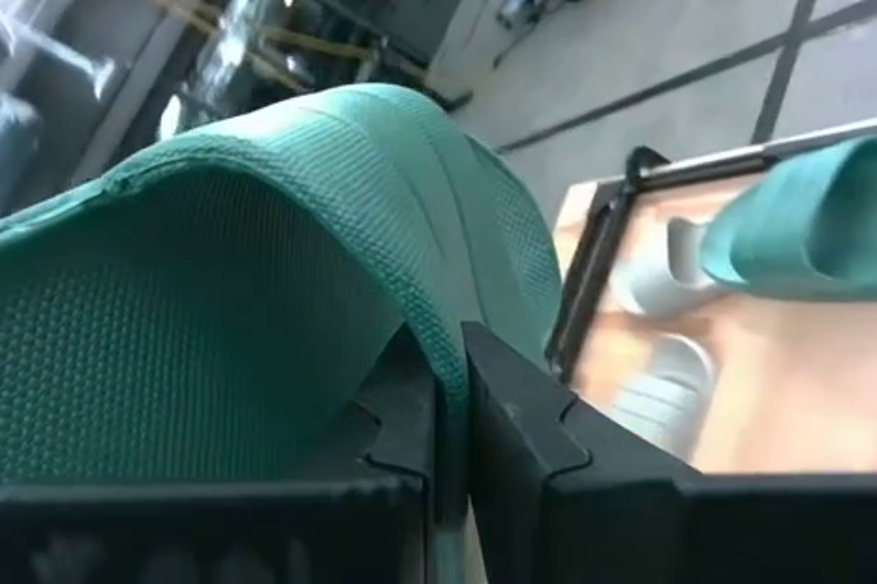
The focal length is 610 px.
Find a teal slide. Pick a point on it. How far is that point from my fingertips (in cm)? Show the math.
Where the fingertips would meet: pixel (457, 345), depth ≈ 10.9 cm
Teal slide: pixel (866, 224), depth ≈ 37.4 cm
Forward = object depth - fingertip depth = 37.4 - 10.9 = 26.5 cm
Right of the fingertips ≈ 28.0 cm
Down from the fingertips ≈ -2.9 cm
Distance = √(forward² + right² + down²) = √(26.5² + 28.0² + (-2.9)²) = 38.7 cm
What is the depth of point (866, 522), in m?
0.036
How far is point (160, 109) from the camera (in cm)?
464.1
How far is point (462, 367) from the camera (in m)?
0.089
